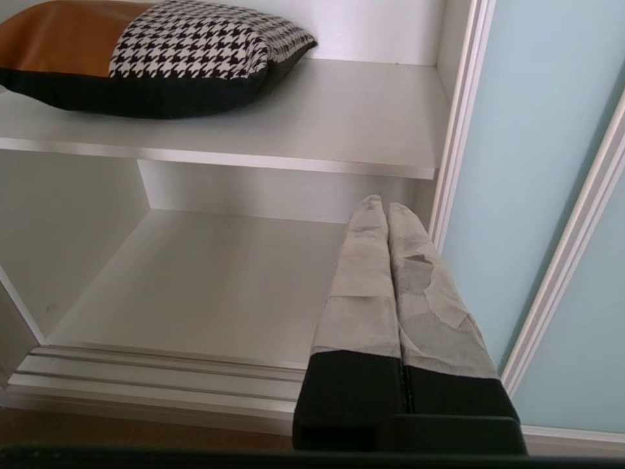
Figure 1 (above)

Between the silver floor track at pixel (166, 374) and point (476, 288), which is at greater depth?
Of the silver floor track at pixel (166, 374) and point (476, 288), the camera is farther from the silver floor track at pixel (166, 374).
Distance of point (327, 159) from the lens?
The z-distance from the camera to point (327, 159) is 22in.
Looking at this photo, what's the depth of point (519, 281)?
Along the camera's viewing axis, point (519, 281) is 22in out.
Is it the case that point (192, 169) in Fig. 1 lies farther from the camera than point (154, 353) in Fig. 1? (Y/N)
Y.
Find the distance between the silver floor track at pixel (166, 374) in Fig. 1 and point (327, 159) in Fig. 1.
In the real scene, the silver floor track at pixel (166, 374) in Fig. 1 and point (327, 159) in Fig. 1 are separated by 23in, point to point.
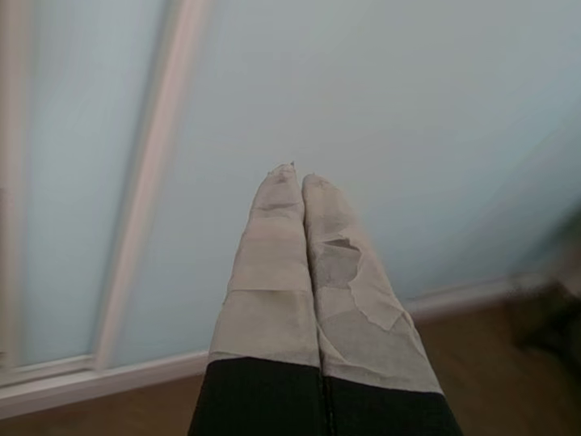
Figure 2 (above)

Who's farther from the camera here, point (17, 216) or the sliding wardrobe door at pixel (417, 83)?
Between point (17, 216) and the sliding wardrobe door at pixel (417, 83), the one lying at greater depth is the sliding wardrobe door at pixel (417, 83).
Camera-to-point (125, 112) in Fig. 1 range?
Point (125, 112) in Fig. 1 lies at roughly 25in from the camera.
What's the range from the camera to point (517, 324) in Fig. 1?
From where the picture was taken, point (517, 324) in Fig. 1 is about 23in away.
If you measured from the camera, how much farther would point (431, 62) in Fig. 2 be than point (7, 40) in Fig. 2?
Taking point (7, 40) in Fig. 2 as the reference, point (431, 62) in Fig. 2 is farther away by 11in.
